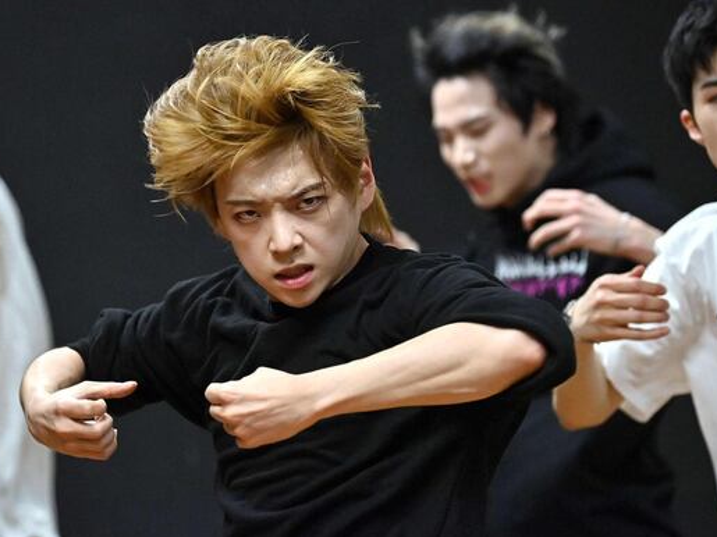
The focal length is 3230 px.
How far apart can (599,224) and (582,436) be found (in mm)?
661

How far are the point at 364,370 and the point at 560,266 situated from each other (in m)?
2.86

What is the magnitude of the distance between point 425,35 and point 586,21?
0.48 m

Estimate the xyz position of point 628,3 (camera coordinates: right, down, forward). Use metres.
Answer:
(0.67, -0.66, 8.05)

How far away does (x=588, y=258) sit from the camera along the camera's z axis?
626cm

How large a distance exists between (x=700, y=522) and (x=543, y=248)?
1420 mm

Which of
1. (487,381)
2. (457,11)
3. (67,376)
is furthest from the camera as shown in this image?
(457,11)

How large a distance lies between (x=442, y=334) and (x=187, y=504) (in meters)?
4.89

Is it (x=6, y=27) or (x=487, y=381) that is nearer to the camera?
(x=487, y=381)

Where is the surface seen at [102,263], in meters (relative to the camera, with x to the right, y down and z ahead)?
(-0.68, -0.01, 8.58)

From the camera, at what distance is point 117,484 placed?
8.50 metres

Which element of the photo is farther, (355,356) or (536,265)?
(536,265)

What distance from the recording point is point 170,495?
8465 mm

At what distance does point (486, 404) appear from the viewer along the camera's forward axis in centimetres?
388

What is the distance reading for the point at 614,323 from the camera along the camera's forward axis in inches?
184

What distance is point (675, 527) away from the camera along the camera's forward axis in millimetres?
6259

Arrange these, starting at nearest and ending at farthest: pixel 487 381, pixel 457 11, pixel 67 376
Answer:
1. pixel 487 381
2. pixel 67 376
3. pixel 457 11

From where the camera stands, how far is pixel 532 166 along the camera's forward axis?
6.85 m

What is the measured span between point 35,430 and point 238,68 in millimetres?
525

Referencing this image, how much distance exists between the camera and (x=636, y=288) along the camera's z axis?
466cm

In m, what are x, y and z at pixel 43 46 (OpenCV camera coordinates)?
(-0.84, -0.59, 8.65)

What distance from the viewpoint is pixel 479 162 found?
6779 millimetres
